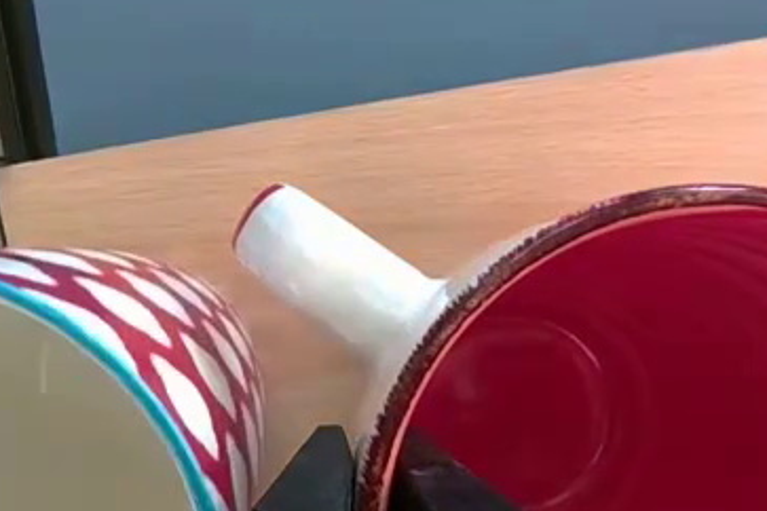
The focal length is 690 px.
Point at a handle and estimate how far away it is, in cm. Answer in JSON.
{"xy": [315, 258], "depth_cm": 12.7}
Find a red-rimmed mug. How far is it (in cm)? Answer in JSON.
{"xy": [696, 364], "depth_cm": 13.6}
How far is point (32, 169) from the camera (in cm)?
19.6
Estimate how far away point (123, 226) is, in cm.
19.6
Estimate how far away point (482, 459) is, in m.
0.160
